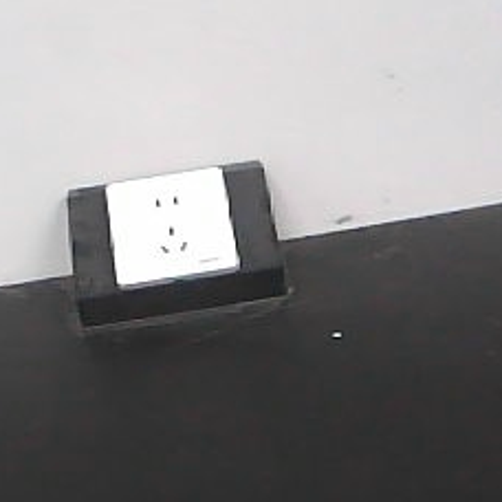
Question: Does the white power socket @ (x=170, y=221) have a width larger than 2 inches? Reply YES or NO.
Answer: YES

